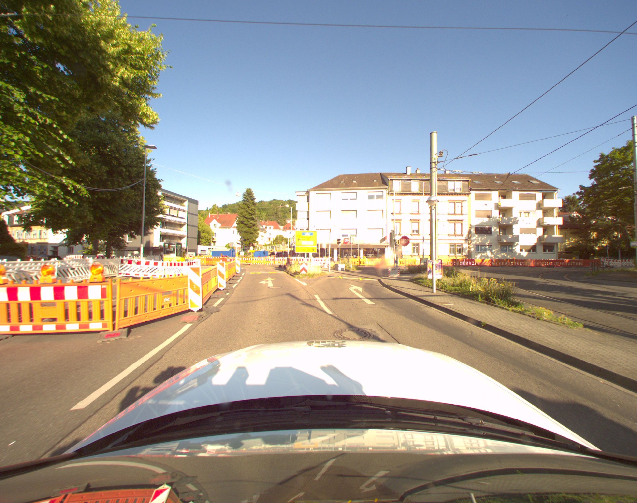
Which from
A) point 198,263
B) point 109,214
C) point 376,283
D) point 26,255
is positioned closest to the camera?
point 376,283

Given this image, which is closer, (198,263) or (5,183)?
(5,183)

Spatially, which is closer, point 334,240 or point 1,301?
point 1,301

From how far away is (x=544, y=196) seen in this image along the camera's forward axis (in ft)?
130

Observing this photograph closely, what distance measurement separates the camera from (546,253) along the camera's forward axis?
3760cm

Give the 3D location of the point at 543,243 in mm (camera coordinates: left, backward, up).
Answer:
(-34862, -37689, 1075)

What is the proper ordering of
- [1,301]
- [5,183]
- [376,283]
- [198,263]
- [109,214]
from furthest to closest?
[198,263]
[109,214]
[376,283]
[5,183]
[1,301]

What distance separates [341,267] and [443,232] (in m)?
23.5

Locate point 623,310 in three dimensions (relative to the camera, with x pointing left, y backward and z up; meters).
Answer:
(-9.07, -7.19, -1.81)

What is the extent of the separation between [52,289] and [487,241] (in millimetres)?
45655

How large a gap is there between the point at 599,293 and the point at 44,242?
270 feet

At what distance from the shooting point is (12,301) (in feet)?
15.0

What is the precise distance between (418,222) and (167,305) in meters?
37.5

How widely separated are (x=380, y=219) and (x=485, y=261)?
15.3 meters

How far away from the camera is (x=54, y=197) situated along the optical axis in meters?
7.20

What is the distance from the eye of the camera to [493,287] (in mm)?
7511

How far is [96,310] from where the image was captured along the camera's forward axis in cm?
690

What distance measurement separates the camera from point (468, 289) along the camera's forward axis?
905 centimetres

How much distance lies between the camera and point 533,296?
31.4 ft

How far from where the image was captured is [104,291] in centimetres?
465

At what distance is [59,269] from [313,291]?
387 inches

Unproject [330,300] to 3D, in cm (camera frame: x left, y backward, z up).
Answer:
(-27, -825, -173)

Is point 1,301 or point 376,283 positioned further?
point 376,283
